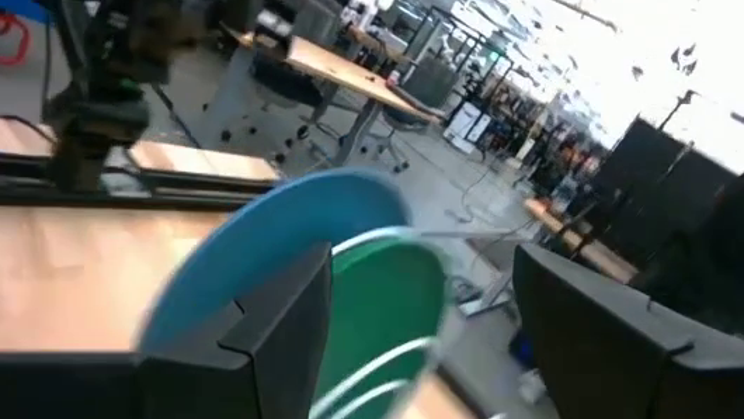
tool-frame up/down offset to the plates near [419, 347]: 203 mm down
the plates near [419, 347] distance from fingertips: 286 mm
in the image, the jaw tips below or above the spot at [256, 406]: above
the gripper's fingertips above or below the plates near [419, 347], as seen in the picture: above
